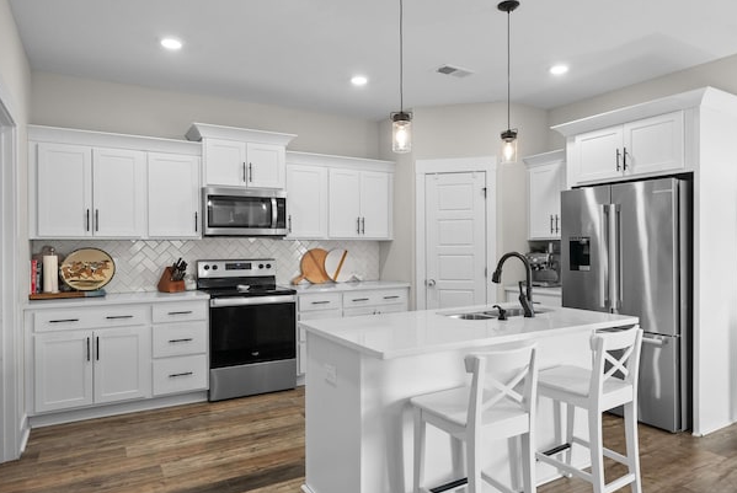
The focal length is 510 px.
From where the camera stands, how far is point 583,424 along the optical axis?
2936 mm

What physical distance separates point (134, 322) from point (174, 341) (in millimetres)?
340

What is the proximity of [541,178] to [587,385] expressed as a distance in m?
3.00

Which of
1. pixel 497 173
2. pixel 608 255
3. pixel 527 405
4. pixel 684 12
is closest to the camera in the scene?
pixel 527 405

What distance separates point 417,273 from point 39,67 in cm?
379

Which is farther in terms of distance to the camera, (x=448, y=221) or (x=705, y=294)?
(x=448, y=221)

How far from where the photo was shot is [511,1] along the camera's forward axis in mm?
3014

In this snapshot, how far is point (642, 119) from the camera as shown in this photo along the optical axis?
12.4 feet

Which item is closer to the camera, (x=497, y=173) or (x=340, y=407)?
(x=340, y=407)

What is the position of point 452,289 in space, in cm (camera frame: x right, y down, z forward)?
(86, 44, 520)

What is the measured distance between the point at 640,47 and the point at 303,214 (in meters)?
3.22

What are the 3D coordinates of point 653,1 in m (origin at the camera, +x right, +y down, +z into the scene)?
(1.71, -1.47, 3.03)

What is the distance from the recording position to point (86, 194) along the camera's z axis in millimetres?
4112

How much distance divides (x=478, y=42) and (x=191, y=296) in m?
3.00

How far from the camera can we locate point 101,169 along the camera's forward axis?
13.7 ft

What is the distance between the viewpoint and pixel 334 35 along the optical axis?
3551mm

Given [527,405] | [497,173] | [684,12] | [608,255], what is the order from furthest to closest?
[497,173], [608,255], [684,12], [527,405]

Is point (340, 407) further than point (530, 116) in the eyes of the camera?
No

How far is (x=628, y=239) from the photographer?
148 inches

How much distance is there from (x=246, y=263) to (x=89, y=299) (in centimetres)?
144

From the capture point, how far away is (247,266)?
501cm

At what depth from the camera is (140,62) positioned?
13.2 feet

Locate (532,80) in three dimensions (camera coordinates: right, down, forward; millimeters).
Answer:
(1448, -1469, 4483)
